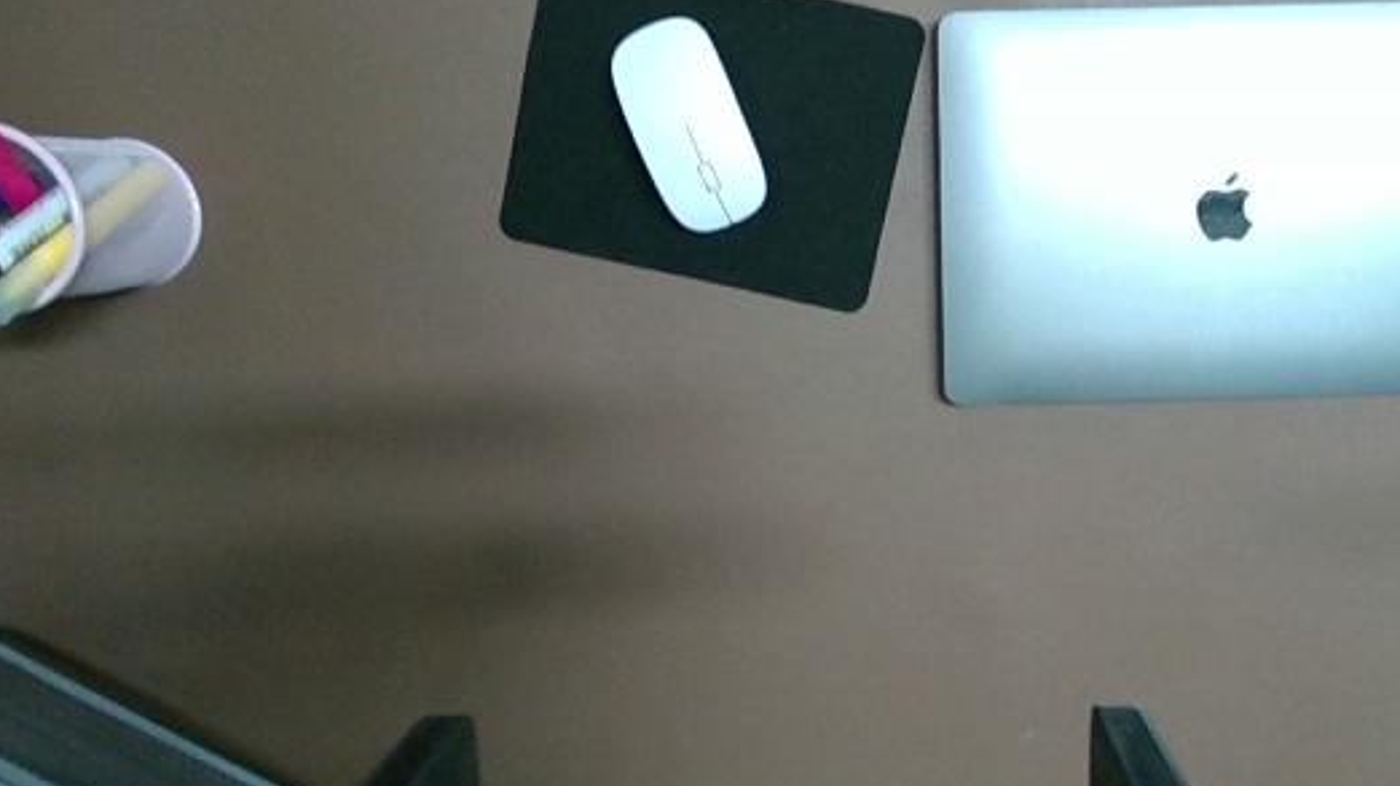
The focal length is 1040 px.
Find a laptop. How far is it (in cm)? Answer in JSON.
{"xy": [1202, 202], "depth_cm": 56.0}
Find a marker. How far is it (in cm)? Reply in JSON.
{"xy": [28, 277], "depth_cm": 47.1}
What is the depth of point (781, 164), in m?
0.563
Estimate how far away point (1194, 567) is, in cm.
59.2
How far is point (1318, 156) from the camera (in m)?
0.556
